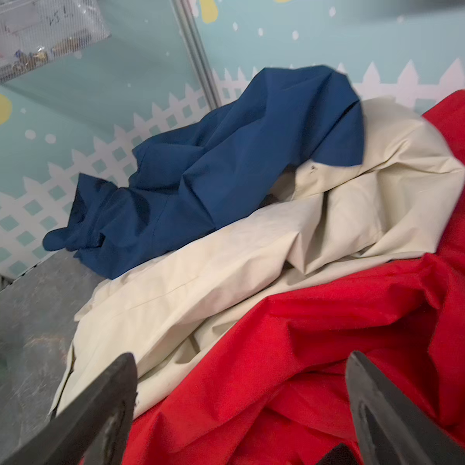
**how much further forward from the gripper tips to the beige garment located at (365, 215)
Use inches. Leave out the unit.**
7.7

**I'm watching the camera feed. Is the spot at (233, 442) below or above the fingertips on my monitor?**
below

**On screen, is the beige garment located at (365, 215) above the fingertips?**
yes

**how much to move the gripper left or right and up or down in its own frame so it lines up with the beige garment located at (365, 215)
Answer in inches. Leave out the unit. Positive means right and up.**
5.2, -1.1

